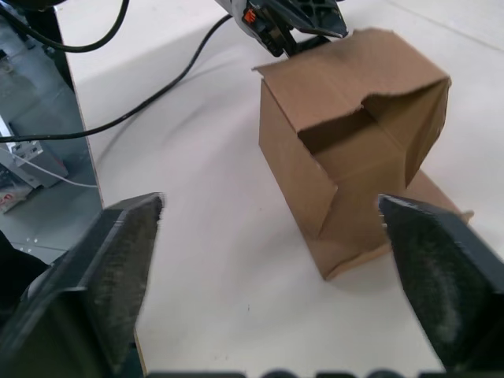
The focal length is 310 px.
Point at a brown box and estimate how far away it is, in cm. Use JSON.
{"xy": [354, 108], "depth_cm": 16.4}
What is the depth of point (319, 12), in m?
0.197
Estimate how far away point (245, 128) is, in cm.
26.9
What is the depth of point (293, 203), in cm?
20.5
